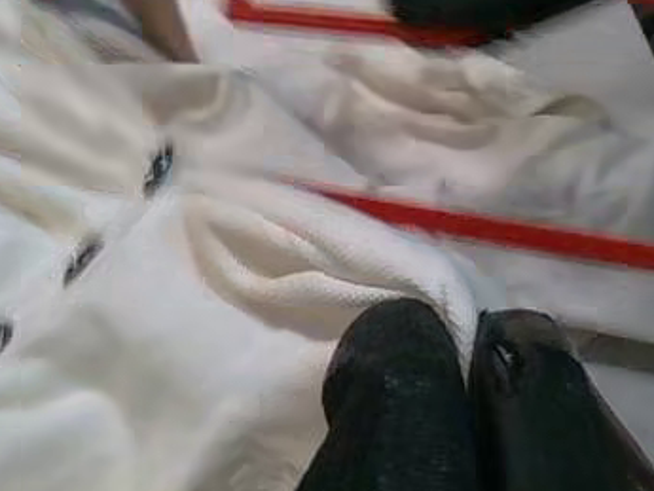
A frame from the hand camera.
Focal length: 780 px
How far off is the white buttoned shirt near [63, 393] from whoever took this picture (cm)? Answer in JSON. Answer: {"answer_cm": 13.6}
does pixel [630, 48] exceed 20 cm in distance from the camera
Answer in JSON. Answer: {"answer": true}
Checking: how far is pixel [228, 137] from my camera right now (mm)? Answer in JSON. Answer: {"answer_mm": 210}
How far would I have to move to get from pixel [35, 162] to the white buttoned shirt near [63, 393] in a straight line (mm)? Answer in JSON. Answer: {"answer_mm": 93}
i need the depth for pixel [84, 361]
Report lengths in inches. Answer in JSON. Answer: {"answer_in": 5.3}
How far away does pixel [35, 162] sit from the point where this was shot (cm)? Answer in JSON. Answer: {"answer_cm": 20.9}
